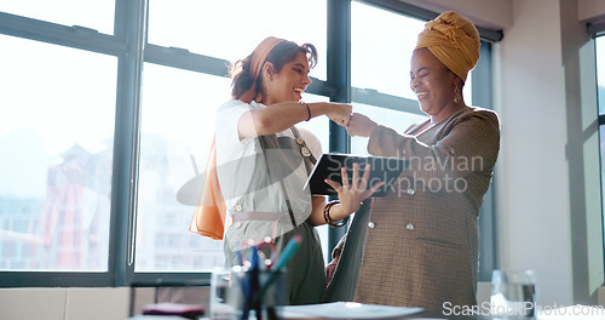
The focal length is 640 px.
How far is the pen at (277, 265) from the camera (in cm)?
86.6
